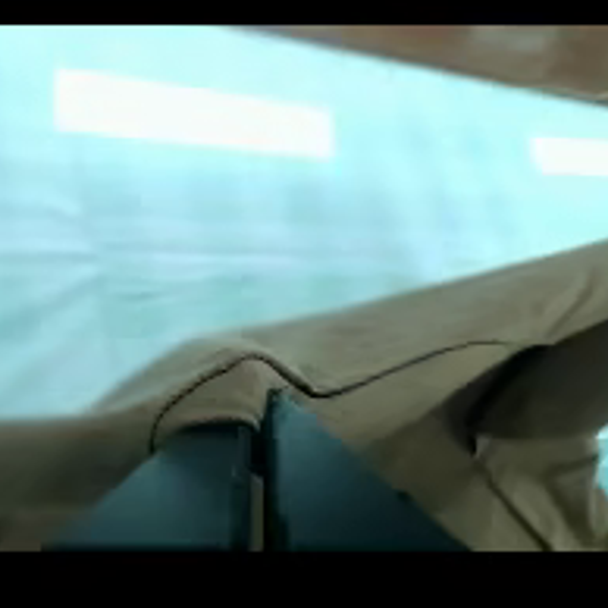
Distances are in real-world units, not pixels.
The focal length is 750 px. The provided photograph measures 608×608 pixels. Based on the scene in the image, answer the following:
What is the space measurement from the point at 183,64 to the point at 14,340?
244 millimetres

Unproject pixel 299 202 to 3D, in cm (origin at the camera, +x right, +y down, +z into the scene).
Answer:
(-0.3, -7.4, 54.4)

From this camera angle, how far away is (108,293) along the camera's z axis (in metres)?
0.430

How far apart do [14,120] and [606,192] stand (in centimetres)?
61.5

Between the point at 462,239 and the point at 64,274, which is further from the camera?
the point at 462,239

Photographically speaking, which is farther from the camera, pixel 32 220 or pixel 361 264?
pixel 361 264

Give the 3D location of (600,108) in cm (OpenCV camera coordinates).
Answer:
(33.6, -22.3, 87.0)

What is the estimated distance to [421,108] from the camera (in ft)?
2.207

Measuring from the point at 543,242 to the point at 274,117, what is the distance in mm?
296

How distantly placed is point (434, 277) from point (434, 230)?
1.73 inches

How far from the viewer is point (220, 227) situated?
495 mm

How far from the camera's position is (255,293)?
49.2 cm

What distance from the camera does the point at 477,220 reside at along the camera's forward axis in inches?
25.95

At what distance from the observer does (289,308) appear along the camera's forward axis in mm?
505

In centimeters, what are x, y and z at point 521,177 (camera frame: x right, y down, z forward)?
(20.6, -12.1, 72.4)

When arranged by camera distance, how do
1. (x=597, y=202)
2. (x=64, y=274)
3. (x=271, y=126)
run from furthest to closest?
(x=597, y=202) → (x=271, y=126) → (x=64, y=274)

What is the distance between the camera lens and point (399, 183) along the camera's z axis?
617 millimetres

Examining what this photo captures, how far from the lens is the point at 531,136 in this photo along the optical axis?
2.499ft

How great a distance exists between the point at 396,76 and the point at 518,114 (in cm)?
16.4

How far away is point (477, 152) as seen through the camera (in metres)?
0.697

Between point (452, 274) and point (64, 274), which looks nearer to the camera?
point (64, 274)

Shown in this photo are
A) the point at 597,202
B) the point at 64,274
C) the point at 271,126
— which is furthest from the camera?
the point at 597,202

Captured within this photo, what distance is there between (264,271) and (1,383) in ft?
0.627
